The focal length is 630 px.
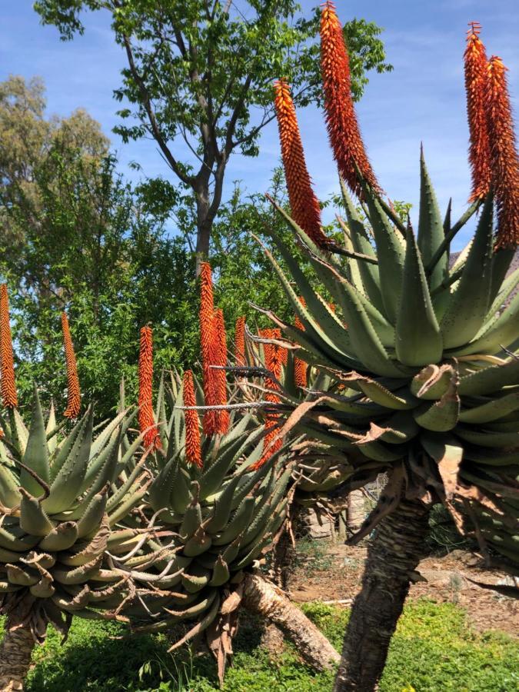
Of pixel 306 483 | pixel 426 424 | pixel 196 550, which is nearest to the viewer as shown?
pixel 426 424

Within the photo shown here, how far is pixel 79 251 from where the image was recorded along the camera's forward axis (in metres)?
14.3

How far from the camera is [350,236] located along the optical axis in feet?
8.66

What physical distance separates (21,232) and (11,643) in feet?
77.8

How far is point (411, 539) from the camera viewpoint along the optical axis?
250 centimetres

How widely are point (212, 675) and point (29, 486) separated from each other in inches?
99.6

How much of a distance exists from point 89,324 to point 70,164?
7.95m

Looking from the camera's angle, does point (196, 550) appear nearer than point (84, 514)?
No

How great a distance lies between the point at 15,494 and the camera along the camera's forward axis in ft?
11.8

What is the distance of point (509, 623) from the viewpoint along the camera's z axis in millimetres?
6988

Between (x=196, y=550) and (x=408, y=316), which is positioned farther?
(x=196, y=550)

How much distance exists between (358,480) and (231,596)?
2.29 metres

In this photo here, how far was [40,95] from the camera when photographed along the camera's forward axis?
30406 millimetres

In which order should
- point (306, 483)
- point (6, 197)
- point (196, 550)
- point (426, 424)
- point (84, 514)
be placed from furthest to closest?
point (6, 197)
point (306, 483)
point (196, 550)
point (84, 514)
point (426, 424)

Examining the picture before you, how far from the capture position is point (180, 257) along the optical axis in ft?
45.5

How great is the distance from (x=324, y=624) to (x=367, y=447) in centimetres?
506

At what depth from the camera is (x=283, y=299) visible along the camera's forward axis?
40.6 ft

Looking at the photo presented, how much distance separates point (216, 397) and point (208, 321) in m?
0.50

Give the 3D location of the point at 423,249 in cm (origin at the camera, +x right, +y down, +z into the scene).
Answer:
(63, -37, 244)

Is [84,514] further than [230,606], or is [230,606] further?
[230,606]

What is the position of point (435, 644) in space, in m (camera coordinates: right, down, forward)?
(1.69, 2.86, 6.06)

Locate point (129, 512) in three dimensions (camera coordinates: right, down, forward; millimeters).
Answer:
(-813, 1042, 3963)

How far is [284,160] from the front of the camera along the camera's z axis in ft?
7.70
